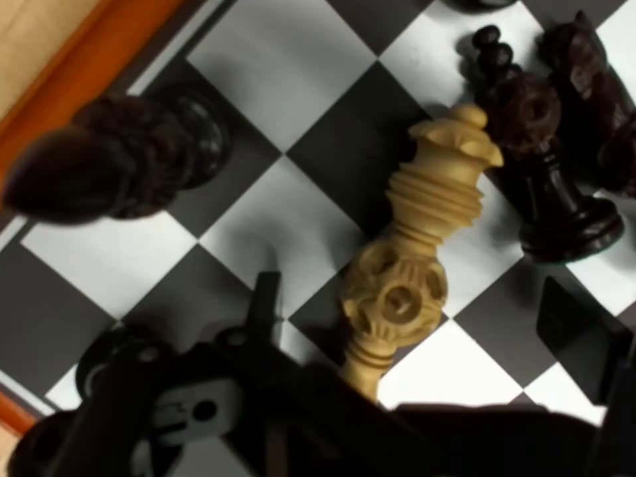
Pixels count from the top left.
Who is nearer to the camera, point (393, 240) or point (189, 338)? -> point (393, 240)
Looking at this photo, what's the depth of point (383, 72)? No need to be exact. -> 14 centimeters
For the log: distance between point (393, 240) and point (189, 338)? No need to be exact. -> 8 centimeters
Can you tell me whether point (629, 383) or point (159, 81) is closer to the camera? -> point (629, 383)
